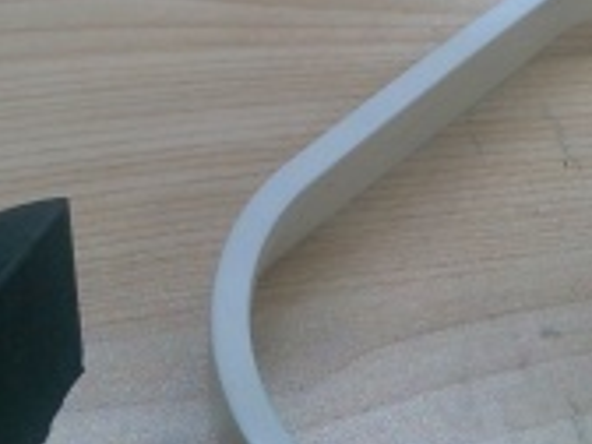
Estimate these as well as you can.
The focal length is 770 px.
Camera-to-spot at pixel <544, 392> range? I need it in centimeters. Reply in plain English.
The distance between the camera and the spot at pixel <544, 392> comes out to 15.0 cm.

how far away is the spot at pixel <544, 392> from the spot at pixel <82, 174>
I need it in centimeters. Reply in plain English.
The 3D distance between the spot at pixel <82, 174> and the spot at pixel <544, 392> comes to 10.8 cm.

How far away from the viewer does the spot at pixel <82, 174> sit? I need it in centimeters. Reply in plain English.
The spot at pixel <82, 174> is at a depth of 17.1 cm.

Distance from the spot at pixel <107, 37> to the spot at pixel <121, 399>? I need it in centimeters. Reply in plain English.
The Euclidean distance from the spot at pixel <121, 399> to the spot at pixel <107, 37> measures 9.5 cm.

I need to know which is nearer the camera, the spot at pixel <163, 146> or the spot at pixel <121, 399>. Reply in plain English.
Out of the spot at pixel <163, 146> and the spot at pixel <121, 399>, closest to the camera is the spot at pixel <121, 399>.

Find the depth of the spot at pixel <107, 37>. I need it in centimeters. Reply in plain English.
Looking through the camera, the spot at pixel <107, 37> is about 19.3 cm away.

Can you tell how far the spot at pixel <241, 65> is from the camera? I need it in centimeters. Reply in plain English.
The picture puts the spot at pixel <241, 65> at a depth of 19.0 cm.

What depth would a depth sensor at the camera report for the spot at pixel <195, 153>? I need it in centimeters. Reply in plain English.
The distance between the lens and the spot at pixel <195, 153> is 17.6 cm.

